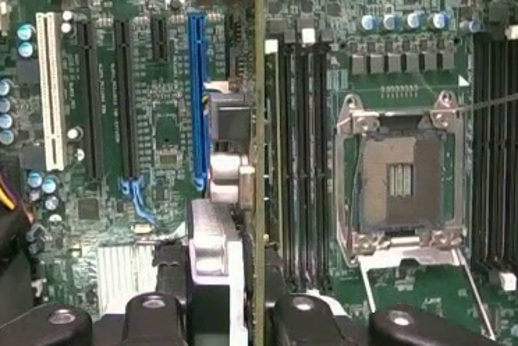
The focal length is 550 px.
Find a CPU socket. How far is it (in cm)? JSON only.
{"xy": [400, 180], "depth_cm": 32.0}
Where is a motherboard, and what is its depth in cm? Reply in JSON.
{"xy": [400, 116], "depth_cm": 31.4}
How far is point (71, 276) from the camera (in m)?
0.319
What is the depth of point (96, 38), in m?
0.307
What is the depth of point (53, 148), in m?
0.300
